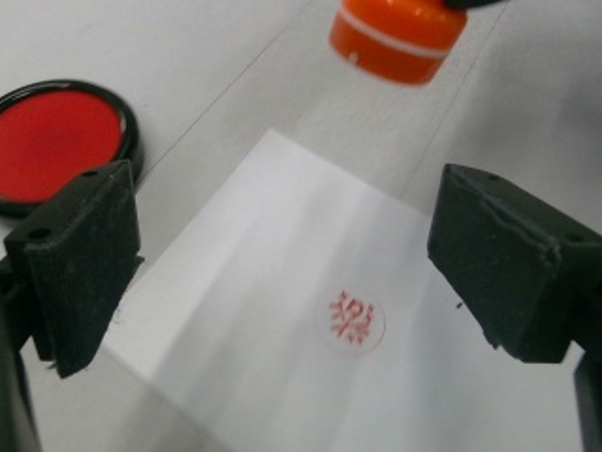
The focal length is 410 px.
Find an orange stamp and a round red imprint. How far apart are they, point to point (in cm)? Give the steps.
Orange stamp: pixel (399, 31), depth ≈ 7.9 cm
Round red imprint: pixel (358, 317), depth ≈ 13.5 cm
Offset in the image plane ≈ 6.9 cm
Depth offset = 13.5 − 7.9 = 5.6 cm
Distance = √(offset in the image plane² + depth offset²) = √(6.9² + 5.6²) = 8.9 cm
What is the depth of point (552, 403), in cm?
12.2
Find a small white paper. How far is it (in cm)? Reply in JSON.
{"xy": [273, 283], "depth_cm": 14.1}
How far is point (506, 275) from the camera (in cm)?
7.9
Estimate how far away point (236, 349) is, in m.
0.130
